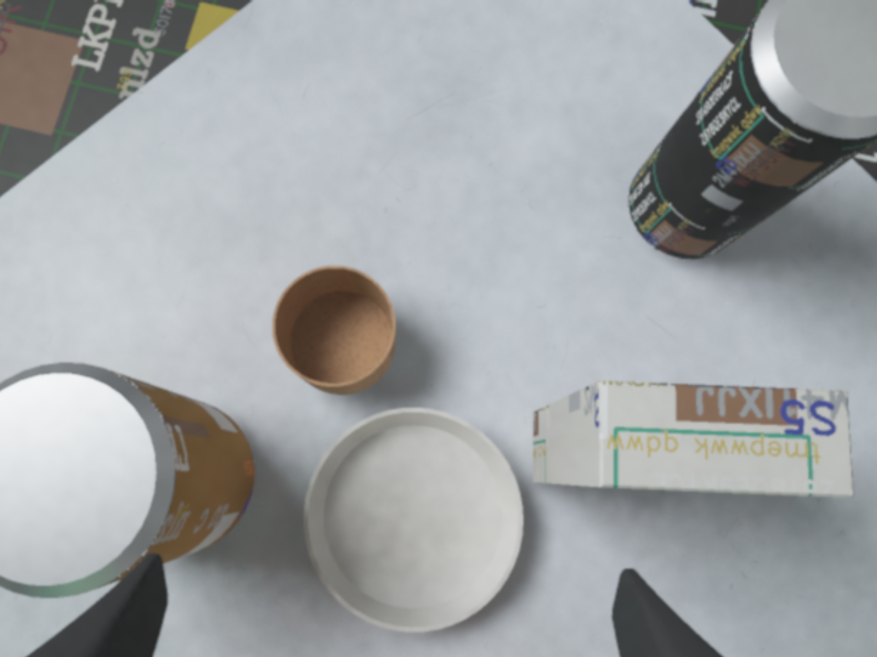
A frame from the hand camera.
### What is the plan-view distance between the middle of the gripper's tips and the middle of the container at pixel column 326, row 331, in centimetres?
8.4cm

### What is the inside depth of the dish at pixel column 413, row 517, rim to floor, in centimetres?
1.6cm

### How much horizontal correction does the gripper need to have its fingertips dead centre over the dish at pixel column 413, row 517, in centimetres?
0.7cm

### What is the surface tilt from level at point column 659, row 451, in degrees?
0°

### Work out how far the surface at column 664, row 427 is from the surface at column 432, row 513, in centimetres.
13.4cm

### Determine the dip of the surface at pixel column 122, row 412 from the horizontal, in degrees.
0°

